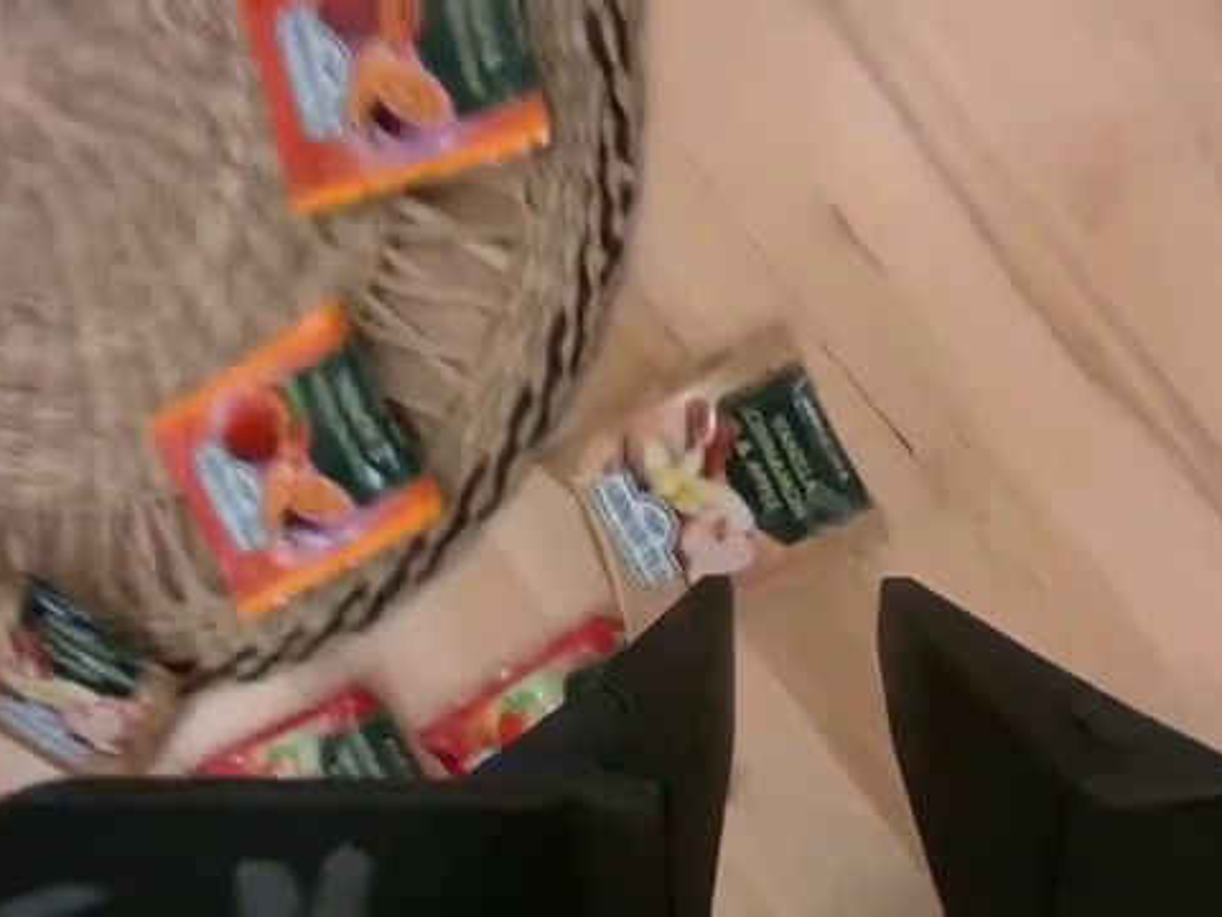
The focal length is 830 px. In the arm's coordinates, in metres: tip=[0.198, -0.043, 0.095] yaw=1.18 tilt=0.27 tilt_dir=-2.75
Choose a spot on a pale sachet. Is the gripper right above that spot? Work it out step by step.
Pale sachet: at (724, 480)
Where the gripper would land: (851, 470)
Offset right in the picture ~ -0.033 m
Offset up in the picture ~ -0.004 m
Picture right, in the arm's axes = (cos(yaw), sin(yaw)) = (cos(1.18), sin(1.18)) = (0.381, 0.925)
Picture up, in the arm's axes = (-sin(yaw), cos(yaw)) = (-0.925, 0.381)
Move = offset right * picture right + offset up * picture up = -0.033 * (0.381, 0.925) + (-0.004) * (-0.925, 0.381) = (-0.009, -0.032) m
Goal = tip + move = (0.198, -0.043) + (-0.009, -0.032) = (0.189, -0.075) m
Distance to move = sqrt((-0.009)**2 + (-0.032)**2) = 0.033 m
Lined up (within 0.02 m)? 0.033 >= 0.02, so no
